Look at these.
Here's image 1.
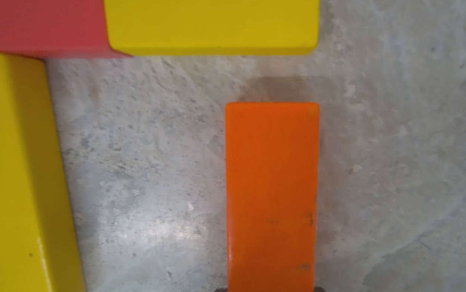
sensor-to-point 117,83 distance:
4 inches
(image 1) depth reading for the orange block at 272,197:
3 inches
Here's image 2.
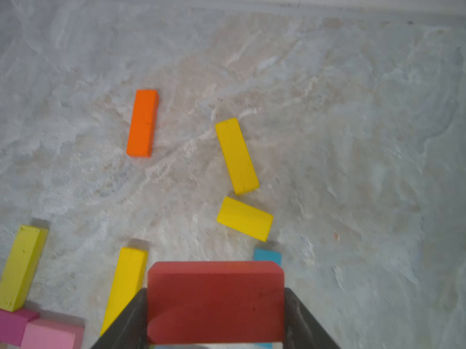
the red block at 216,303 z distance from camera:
3 inches
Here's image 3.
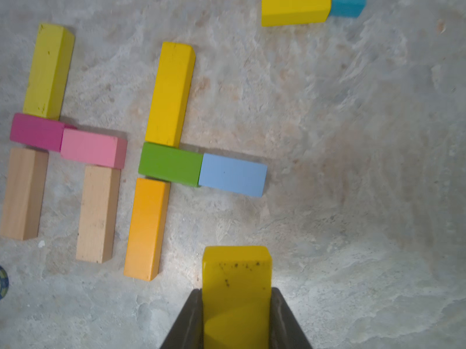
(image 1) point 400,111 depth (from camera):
3 inches
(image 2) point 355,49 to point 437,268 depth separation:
3 inches
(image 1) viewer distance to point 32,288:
4 inches
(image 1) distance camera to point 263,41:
3 inches
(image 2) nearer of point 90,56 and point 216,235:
point 216,235
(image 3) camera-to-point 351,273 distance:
7 inches
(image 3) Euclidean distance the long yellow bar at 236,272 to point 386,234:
7 inches
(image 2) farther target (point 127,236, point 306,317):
point 127,236
